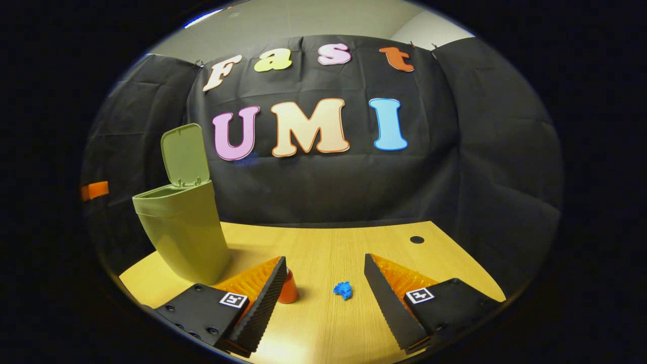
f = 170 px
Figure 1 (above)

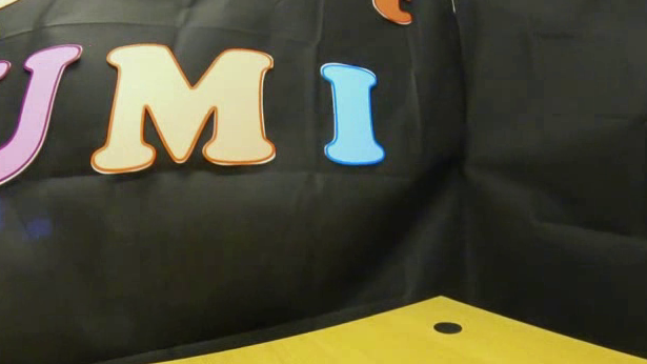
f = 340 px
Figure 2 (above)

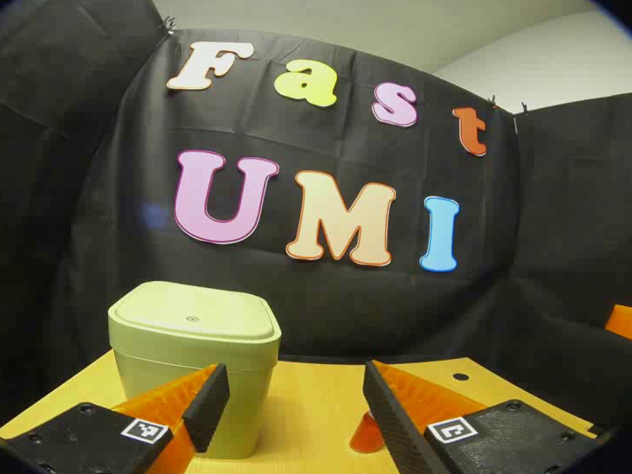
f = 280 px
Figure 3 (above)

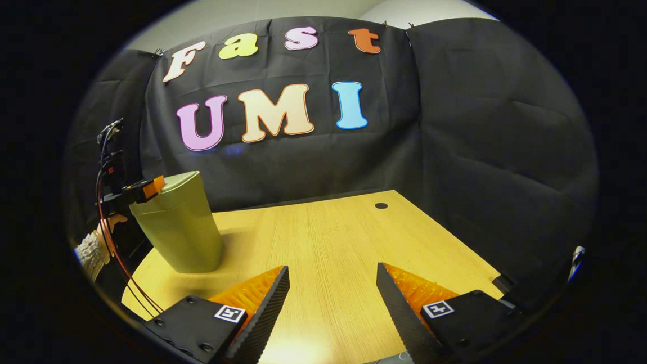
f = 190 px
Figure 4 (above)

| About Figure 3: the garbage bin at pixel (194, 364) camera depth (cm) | 22.3 |
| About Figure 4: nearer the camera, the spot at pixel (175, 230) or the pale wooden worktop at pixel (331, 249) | spot at pixel (175, 230) |
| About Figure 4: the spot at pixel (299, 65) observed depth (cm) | 76.5 |
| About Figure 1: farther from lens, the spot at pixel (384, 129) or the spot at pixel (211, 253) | spot at pixel (384, 129) |
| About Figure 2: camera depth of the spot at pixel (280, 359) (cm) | 43.1 |
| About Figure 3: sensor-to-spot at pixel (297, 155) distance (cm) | 79.5 |
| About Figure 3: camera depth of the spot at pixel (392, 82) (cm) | 86.9 |
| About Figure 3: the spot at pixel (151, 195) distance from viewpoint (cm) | 69.6 |
